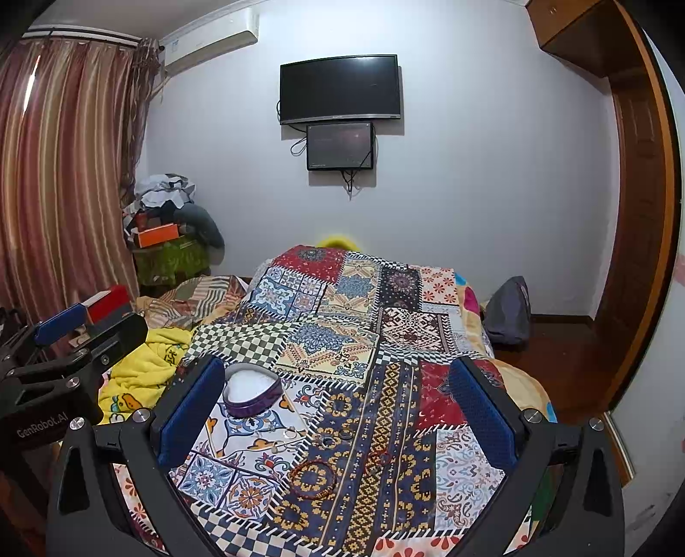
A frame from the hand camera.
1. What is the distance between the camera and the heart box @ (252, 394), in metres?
~0.37 m
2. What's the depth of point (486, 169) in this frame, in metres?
~1.33 m
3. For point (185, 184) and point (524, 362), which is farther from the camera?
point (185, 184)
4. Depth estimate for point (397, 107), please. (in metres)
~1.26 m
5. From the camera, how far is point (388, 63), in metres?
~1.16 m
